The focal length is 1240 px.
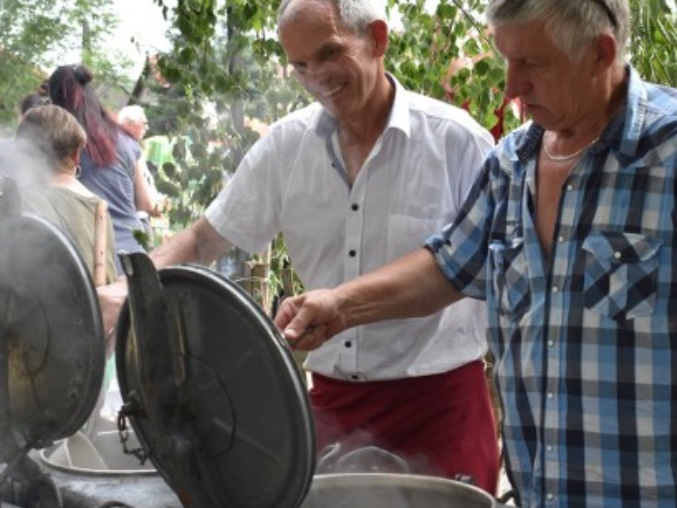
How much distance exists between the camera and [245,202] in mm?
3565

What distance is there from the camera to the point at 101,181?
5.96 metres

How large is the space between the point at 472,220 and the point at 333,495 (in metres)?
0.82

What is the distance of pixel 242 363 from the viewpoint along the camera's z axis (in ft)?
6.71

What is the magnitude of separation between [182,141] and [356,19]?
7.34 ft

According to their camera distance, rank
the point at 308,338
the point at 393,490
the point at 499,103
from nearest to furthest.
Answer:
the point at 393,490, the point at 308,338, the point at 499,103

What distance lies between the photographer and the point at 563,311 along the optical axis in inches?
98.0

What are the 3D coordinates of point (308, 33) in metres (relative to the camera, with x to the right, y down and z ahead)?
(-0.08, -0.57, 3.22)

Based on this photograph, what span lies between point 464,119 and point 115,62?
449 cm

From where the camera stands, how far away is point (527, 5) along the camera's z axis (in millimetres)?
2477

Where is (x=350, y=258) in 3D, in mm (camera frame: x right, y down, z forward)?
(31, 13, 3361)

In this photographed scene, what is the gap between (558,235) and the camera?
253 centimetres

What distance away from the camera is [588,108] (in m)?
2.53

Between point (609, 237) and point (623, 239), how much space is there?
29 mm

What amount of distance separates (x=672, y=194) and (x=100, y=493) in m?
1.24

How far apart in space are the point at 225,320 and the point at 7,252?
68 cm

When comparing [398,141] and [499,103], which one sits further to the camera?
[499,103]

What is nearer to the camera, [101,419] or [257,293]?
[101,419]

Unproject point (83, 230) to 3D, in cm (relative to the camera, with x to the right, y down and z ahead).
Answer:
(-95, -9, 462)

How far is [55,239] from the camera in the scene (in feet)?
8.01

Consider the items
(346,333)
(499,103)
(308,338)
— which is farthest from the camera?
(499,103)

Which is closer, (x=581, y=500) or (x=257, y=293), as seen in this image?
(x=581, y=500)

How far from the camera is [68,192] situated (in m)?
4.51
